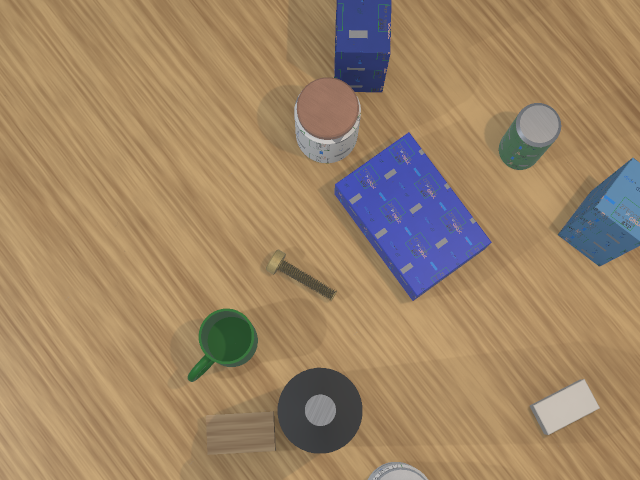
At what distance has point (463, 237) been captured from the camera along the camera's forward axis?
1.370 m

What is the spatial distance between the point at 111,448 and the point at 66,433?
59mm

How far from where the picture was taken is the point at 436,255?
136.6 cm

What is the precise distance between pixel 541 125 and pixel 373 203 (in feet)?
0.719

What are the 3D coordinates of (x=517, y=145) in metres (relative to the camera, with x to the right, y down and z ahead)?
(0.235, -0.112, 1.350)

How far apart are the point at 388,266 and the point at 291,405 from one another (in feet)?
1.066

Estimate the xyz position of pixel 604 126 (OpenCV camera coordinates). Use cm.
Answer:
(36.5, -14.6, 145.8)

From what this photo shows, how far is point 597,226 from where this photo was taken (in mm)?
1295

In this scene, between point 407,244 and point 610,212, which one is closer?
point 610,212

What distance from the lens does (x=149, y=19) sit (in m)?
1.477

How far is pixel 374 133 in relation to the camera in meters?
1.455

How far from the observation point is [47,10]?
58.20 inches

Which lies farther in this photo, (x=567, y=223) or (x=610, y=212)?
(x=567, y=223)

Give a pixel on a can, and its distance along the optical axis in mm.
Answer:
(529, 136), 1318 mm

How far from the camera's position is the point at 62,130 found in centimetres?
145.4

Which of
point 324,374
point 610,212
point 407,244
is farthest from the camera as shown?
point 407,244

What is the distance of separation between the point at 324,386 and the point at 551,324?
0.402 m

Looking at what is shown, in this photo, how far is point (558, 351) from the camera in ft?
4.640

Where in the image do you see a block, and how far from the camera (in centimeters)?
[564, 407], 137.7 centimeters
